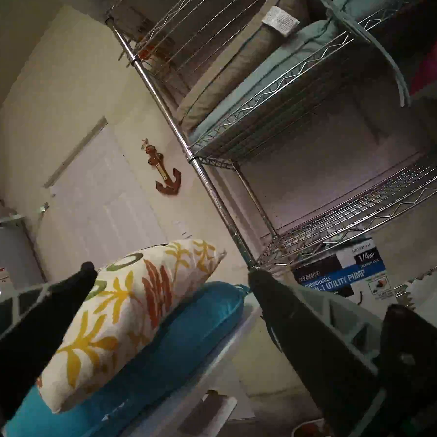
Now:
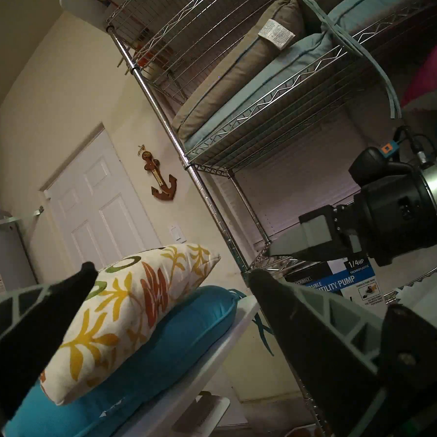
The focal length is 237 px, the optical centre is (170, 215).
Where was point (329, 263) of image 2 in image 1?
[339, 257]
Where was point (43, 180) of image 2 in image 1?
[48, 177]
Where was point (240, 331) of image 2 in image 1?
[248, 327]
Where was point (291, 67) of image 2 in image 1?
[297, 54]
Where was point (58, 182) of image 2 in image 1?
[62, 178]
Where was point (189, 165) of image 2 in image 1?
[193, 158]
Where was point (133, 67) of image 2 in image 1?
[134, 59]
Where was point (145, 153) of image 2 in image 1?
[148, 147]
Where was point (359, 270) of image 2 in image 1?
[369, 264]
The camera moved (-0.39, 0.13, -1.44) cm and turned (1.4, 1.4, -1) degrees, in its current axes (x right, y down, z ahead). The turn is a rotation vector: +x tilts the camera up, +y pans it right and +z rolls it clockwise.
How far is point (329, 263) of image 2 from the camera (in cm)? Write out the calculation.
In image 1: (339, 257)
Lens distortion: too large to triangulate
Estimated depth ~ 53.5 cm
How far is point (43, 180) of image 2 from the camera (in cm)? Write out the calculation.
In image 1: (48, 177)
Lens distortion: too large to triangulate
Estimated depth ~ 185.1 cm
